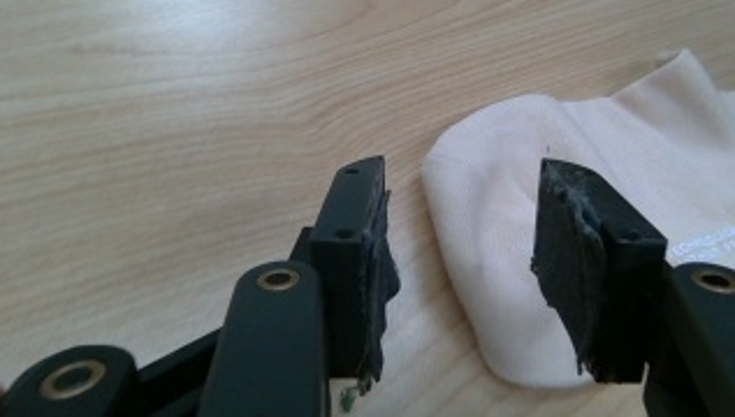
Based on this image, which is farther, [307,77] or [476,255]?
[307,77]

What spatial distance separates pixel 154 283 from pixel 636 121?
0.16m

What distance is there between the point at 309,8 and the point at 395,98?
48 mm

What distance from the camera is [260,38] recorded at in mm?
165

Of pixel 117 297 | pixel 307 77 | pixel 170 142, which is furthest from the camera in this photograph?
pixel 307 77

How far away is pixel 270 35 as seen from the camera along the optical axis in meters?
0.17

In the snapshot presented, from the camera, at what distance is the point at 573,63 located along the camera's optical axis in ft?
0.62

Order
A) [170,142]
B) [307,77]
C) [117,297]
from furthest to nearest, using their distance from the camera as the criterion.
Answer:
[307,77] > [170,142] > [117,297]

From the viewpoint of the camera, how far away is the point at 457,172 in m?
0.13

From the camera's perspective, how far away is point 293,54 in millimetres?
164

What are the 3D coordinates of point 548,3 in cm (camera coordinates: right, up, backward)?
(7.8, 8.8, -20.7)

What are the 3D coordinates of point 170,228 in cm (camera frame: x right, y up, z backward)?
(-4.7, -0.5, -12.6)

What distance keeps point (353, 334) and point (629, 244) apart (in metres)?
0.04

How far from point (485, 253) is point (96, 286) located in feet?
0.29

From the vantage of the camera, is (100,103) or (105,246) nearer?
(105,246)

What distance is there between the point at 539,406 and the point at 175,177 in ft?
0.35

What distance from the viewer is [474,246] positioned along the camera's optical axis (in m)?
0.12

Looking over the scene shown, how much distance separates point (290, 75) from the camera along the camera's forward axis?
0.520 ft

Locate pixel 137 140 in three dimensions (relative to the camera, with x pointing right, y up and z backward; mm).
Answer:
(-60, 18, -137)

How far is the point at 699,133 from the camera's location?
173 millimetres

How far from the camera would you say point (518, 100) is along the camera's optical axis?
15.9cm

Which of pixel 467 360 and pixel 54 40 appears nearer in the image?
pixel 467 360
